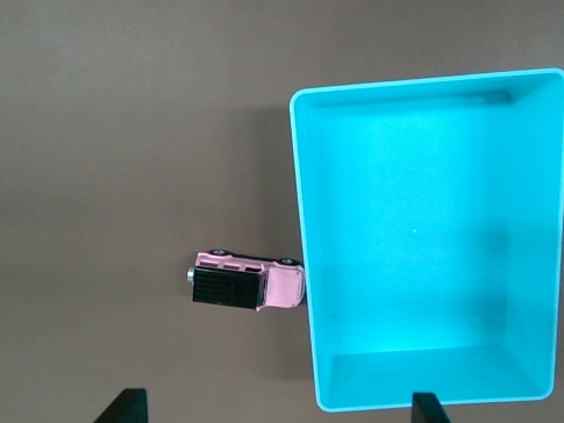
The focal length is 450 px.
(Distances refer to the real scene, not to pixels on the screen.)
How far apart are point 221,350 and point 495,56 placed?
46.5cm

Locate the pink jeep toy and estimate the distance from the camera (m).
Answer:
(247, 284), 0.493 m

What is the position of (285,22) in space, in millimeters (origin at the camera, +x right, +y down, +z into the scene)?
(5, -199, 486)

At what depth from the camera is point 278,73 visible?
496 millimetres

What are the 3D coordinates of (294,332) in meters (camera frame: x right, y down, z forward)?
(0.016, 0.150, 0.549)

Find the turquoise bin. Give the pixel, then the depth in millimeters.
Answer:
(308, 246), 438 millimeters

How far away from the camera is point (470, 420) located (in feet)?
1.79

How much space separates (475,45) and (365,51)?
116 millimetres

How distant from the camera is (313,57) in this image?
1.606 feet

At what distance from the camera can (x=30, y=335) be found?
22.88 inches

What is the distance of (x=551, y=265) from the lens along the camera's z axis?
15.78 inches

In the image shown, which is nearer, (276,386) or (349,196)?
(349,196)

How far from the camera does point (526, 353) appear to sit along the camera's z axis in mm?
460

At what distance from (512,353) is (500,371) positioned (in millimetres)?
34

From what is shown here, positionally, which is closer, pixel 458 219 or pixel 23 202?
pixel 458 219

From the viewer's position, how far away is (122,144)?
0.53 metres

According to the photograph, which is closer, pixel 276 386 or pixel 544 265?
pixel 544 265

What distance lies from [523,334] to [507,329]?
45mm

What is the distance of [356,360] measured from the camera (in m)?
0.53
